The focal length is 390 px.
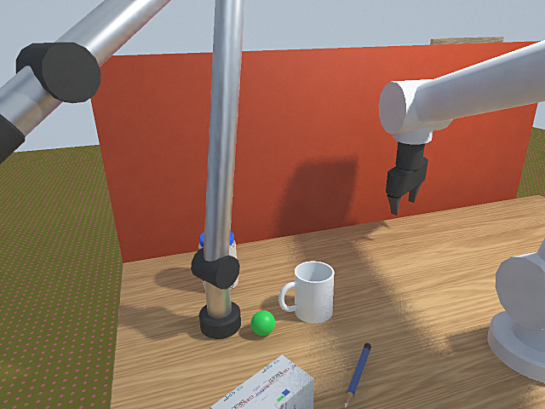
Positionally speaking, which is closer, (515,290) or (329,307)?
(515,290)

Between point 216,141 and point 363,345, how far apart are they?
0.42 meters

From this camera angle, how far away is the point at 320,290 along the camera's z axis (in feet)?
2.28

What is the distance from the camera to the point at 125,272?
899mm

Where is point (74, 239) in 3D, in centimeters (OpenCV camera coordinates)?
(-120.7, 21.0, 239.8)

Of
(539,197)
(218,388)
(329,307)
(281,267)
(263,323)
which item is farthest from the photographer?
(539,197)

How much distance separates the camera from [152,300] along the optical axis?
0.80 metres

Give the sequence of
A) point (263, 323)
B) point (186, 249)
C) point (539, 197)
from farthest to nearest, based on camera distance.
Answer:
1. point (539, 197)
2. point (186, 249)
3. point (263, 323)

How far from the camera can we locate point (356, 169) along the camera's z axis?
44.60 inches

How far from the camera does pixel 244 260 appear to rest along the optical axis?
0.94 metres

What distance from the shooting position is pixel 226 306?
68.4cm

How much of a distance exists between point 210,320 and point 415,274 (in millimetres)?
459

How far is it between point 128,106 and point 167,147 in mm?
126

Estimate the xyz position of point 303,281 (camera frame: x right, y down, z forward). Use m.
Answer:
(0.055, 0.136, 0.695)

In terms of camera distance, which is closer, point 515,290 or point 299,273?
point 515,290

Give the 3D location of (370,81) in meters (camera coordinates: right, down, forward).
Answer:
(0.259, -0.327, 1.045)

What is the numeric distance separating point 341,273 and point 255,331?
0.887ft

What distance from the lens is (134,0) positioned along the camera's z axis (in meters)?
0.43

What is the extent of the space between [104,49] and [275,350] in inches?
20.10

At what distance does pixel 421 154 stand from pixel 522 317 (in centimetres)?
40.1

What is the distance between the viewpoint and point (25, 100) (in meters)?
0.36

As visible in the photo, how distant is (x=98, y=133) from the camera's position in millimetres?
897
